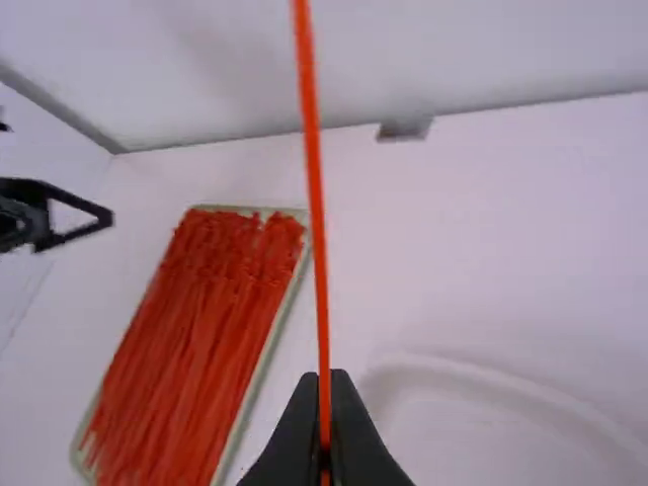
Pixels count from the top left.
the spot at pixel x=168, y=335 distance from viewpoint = 49.0 centimeters.
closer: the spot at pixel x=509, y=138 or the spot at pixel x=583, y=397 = The spot at pixel x=583, y=397.
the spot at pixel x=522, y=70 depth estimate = 36.4 centimeters.
